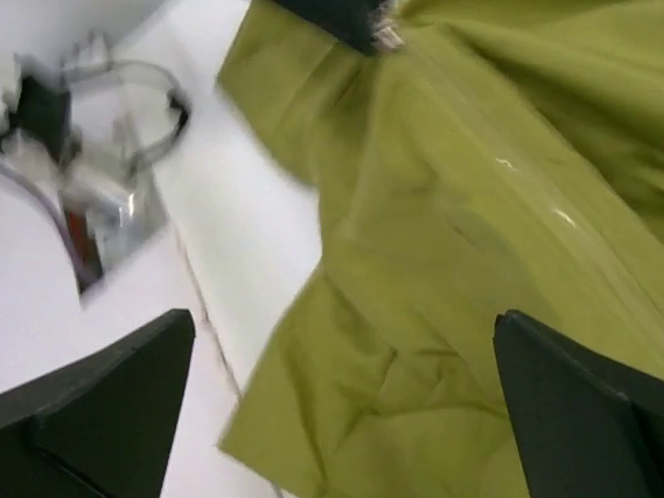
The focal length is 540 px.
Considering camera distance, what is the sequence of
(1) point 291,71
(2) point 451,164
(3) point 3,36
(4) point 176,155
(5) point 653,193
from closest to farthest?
1. (2) point 451,164
2. (5) point 653,193
3. (1) point 291,71
4. (4) point 176,155
5. (3) point 3,36

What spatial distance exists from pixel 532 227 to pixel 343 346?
7.42 inches

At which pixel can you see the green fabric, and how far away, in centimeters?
[452,267], 33.2 centimeters

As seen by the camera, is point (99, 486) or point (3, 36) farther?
point (3, 36)

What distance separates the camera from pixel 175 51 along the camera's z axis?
71.2cm

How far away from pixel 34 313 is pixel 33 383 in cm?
58.9

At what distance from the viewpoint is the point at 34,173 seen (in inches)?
20.12

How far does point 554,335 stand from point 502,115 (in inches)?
6.95

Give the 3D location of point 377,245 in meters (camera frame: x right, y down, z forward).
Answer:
(0.031, -0.002, 0.365)

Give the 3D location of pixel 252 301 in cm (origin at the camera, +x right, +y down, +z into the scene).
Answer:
(-6.9, 4.6, 47.3)

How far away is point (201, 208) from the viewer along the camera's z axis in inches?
21.92

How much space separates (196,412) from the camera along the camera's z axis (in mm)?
449

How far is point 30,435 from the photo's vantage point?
76 millimetres

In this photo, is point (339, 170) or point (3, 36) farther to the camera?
point (3, 36)

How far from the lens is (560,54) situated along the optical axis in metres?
0.286

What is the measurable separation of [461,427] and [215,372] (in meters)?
0.222

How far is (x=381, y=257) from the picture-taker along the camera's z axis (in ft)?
1.221

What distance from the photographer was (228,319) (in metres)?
0.477
